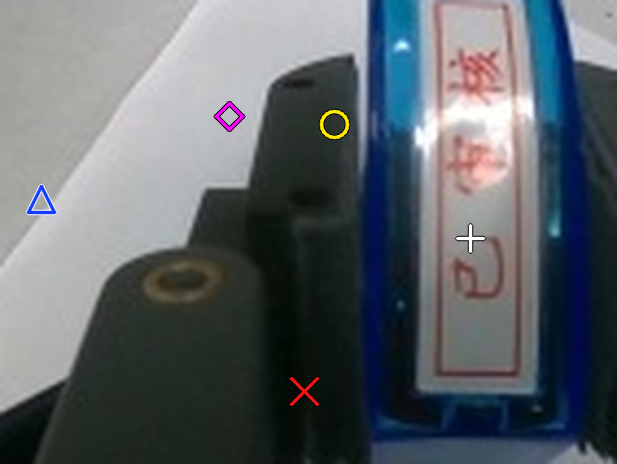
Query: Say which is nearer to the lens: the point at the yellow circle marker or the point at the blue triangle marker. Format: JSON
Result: {"value": "point at the yellow circle marker"}
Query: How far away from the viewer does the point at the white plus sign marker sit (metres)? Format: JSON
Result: {"value_m": 0.096}
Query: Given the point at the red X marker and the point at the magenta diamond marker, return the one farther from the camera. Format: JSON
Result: {"value": "point at the magenta diamond marker"}
